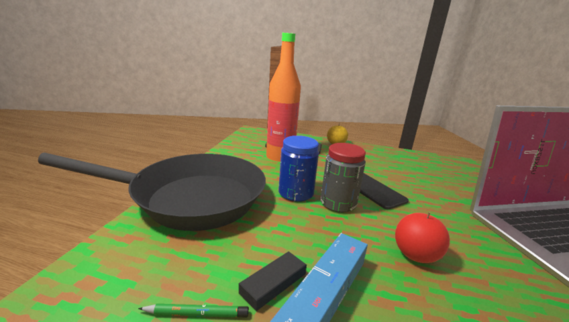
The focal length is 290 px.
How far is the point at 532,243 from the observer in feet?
1.592

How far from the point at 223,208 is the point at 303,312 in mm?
270

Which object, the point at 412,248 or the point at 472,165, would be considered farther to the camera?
the point at 472,165

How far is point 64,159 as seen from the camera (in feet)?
1.728

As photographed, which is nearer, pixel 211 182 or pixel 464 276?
pixel 464 276

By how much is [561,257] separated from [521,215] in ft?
0.387

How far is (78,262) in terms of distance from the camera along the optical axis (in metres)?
0.397

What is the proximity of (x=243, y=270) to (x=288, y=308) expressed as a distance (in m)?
0.112

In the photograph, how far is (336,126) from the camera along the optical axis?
0.867m

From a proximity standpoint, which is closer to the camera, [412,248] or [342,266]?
[342,266]

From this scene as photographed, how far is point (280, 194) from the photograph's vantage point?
587mm

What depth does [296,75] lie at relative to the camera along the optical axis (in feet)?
2.249

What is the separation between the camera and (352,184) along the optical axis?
52.4 centimetres

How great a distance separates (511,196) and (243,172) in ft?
1.776

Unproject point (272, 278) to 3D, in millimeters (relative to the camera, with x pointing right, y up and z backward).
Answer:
(-15, -149, -370)

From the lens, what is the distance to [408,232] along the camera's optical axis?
423 mm

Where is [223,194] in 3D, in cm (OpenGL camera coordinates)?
(-12.1, -6.5, -57.7)
